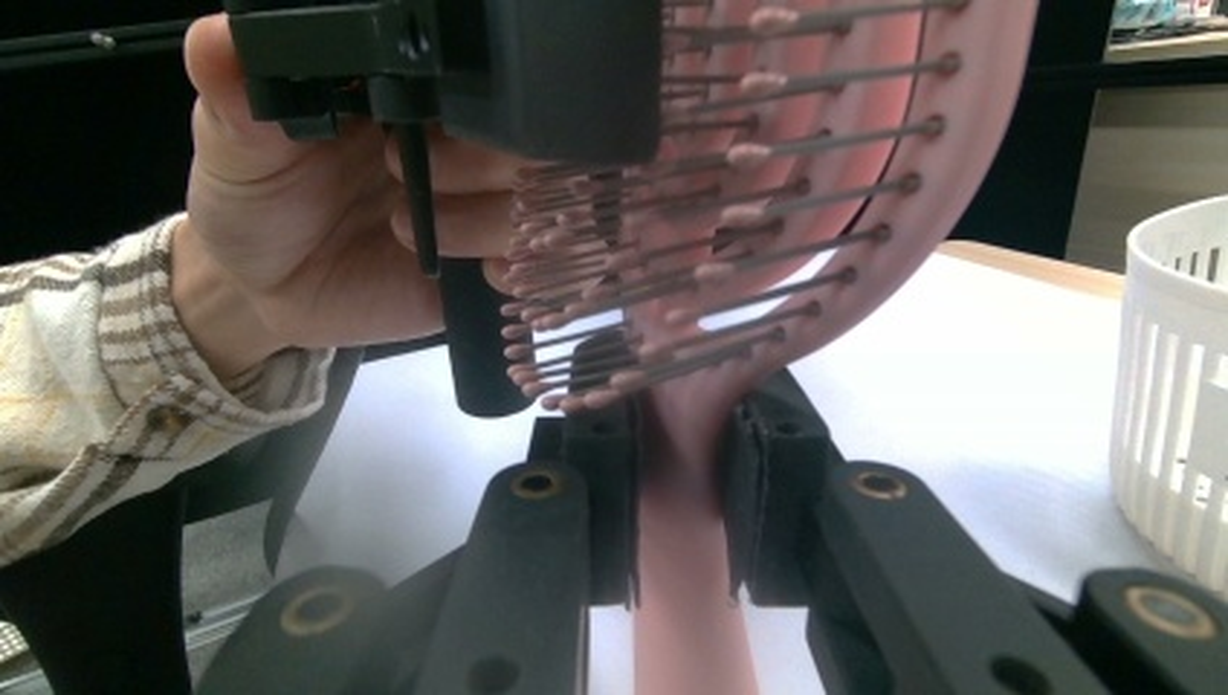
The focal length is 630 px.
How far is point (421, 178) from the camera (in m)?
0.11
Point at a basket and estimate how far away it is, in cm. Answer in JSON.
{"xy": [1171, 412], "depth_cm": 19.3}
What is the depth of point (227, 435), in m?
0.23
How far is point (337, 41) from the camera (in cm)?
8.3
